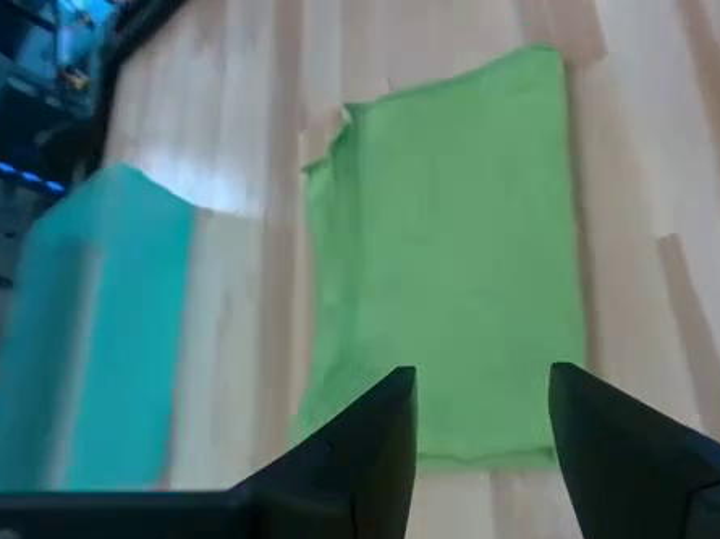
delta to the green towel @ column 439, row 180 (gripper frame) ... 1 cm left, 2 cm up, 21 cm forward
